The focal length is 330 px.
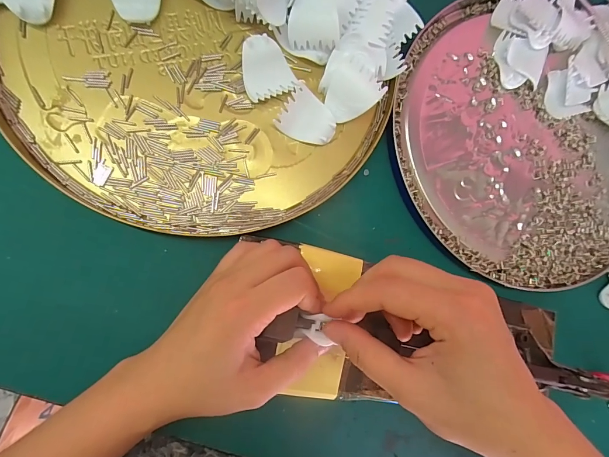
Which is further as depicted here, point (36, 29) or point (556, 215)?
point (556, 215)

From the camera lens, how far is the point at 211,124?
0.831 feet

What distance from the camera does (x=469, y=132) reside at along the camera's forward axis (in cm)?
28.8

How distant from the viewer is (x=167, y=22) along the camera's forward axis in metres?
0.254

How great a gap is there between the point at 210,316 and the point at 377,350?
3.70 inches

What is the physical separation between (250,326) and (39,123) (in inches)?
8.13

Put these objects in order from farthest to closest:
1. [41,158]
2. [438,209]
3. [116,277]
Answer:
[116,277] → [438,209] → [41,158]

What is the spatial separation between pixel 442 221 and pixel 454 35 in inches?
6.74

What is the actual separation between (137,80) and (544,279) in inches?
14.60

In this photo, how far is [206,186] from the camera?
24.7cm

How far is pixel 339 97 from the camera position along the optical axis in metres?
0.260

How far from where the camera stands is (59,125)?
0.762 feet

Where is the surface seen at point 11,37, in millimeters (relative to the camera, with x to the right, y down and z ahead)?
(-206, -135, 232)

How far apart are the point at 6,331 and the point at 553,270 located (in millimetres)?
736

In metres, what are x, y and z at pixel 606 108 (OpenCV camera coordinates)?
(0.282, -0.112, 0.307)

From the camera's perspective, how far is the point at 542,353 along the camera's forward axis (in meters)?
0.250

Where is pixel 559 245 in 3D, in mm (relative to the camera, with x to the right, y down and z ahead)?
(226, 15, 291)

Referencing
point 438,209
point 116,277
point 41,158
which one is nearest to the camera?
point 41,158

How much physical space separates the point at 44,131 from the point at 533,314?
40.7 cm

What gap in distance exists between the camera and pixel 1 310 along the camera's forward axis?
1.679 feet

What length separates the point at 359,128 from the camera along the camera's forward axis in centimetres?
27.9

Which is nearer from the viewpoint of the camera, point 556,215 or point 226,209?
point 226,209

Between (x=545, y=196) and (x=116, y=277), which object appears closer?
(x=545, y=196)
